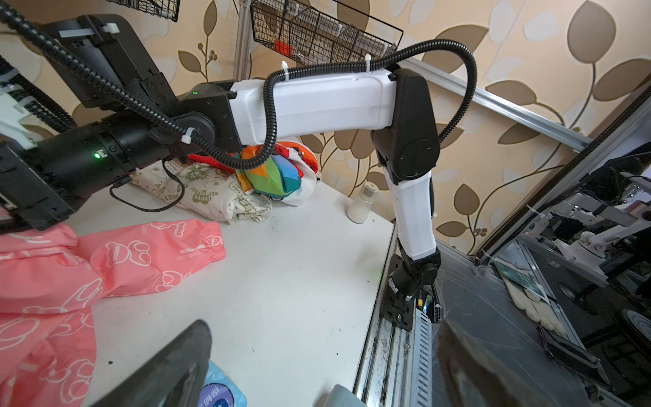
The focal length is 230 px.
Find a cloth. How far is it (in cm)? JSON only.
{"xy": [59, 270], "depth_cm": 28.3}
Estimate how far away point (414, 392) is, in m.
0.379
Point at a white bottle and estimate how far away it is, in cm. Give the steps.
Location: (358, 212)
Edge pixels: (353, 221), (371, 182)
Size in the image = sqrt((371 - 353)**2 + (221 - 182)**2) = 43 px
Physical size ~ 12.1 cm
Depth = focal length * physical size / size in the image = 230 * 12.1 / 43 = 64.7 cm
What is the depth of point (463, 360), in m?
0.078
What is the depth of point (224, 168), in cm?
55.7
